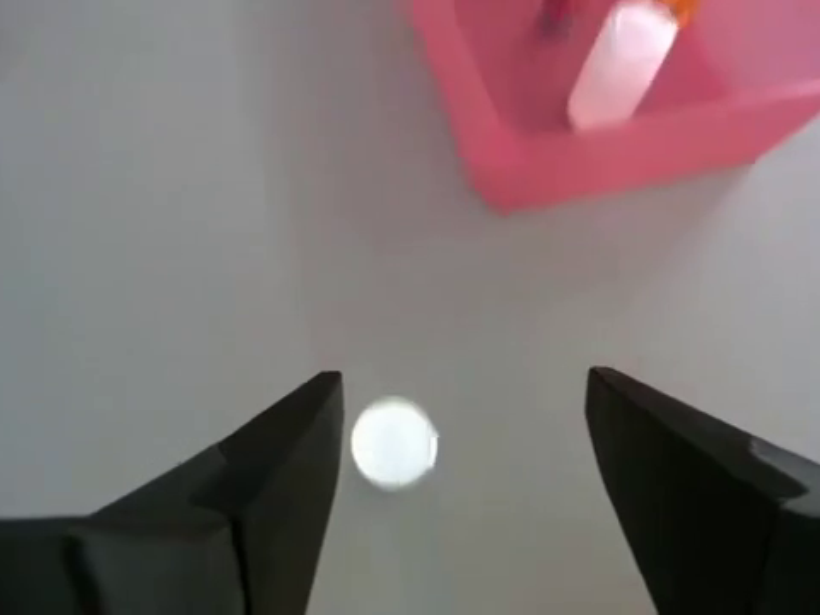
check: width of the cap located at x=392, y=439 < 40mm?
yep
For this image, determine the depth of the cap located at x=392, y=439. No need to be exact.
approx. 0.17m
